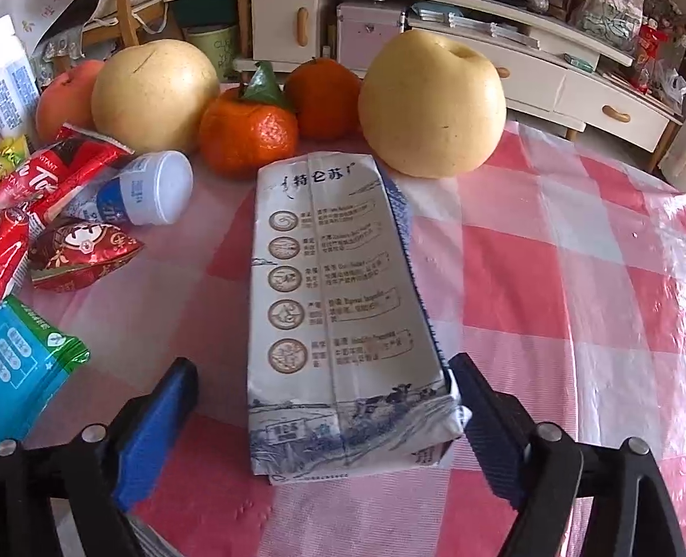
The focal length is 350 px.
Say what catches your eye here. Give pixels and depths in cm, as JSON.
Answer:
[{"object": "milk carton", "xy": [337, 304], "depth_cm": 10.6}, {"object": "checked worktop", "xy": [584, 264], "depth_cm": 15.5}]

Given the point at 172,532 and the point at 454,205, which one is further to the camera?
the point at 454,205

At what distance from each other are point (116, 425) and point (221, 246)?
0.098 m

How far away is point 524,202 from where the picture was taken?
0.179 meters

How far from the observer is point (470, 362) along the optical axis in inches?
4.07

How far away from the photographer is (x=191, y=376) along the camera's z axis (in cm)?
10.6

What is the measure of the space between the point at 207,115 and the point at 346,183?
0.084m

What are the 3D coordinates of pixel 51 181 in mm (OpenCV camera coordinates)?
(-148, -48, 127)

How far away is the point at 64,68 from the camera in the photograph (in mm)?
878

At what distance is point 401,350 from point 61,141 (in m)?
0.191

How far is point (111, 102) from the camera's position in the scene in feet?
0.457

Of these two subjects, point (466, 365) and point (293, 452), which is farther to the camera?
point (466, 365)

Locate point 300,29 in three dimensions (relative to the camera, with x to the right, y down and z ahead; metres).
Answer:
(-0.132, -0.838, 0.958)

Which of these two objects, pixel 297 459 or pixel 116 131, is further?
pixel 116 131

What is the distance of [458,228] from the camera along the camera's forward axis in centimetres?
16.4

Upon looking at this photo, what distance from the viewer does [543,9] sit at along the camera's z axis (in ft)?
2.556

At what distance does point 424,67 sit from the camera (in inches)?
5.35

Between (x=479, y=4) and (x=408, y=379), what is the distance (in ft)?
3.920
